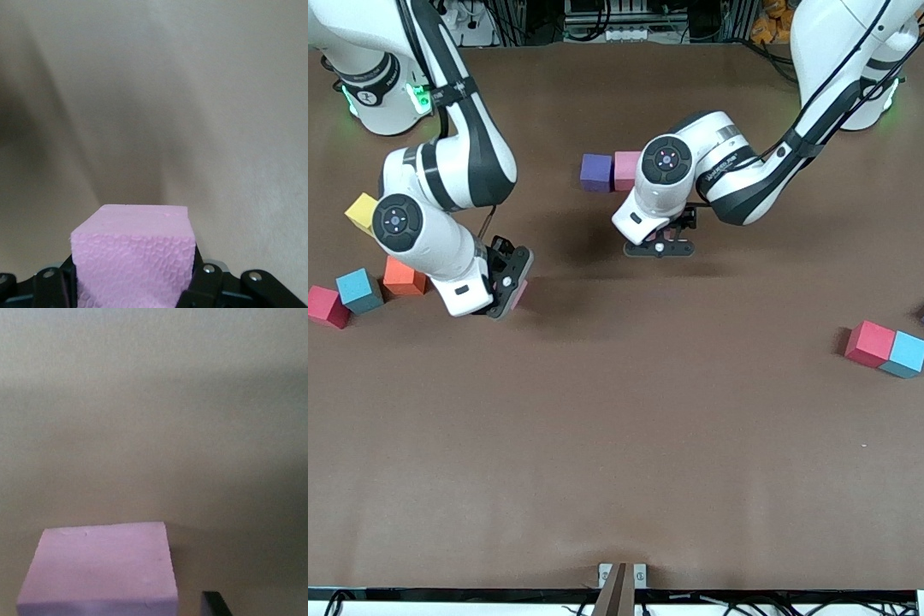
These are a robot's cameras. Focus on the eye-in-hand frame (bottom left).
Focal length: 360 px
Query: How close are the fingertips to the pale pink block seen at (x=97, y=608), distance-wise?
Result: about 3.1 centimeters
